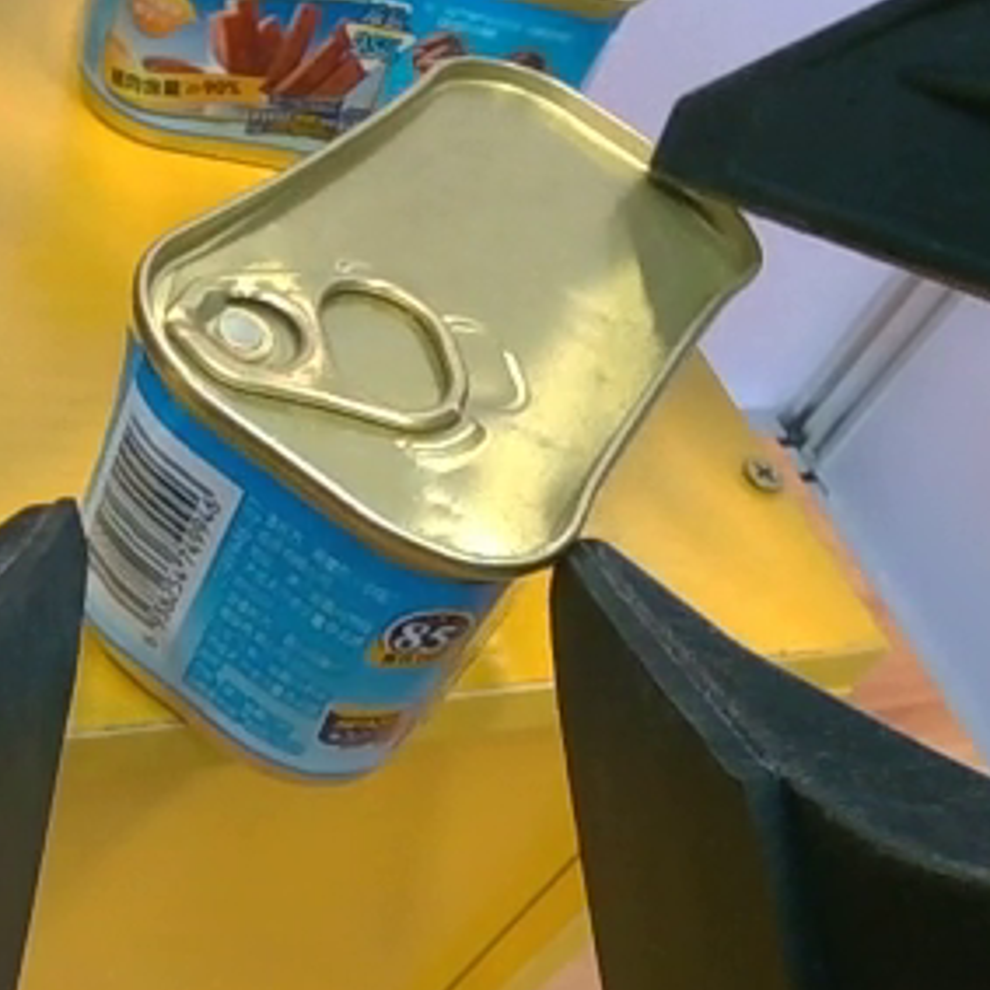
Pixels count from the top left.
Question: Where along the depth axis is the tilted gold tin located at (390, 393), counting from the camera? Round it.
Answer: About 0.15 m.

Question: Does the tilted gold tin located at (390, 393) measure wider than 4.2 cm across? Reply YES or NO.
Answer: YES.

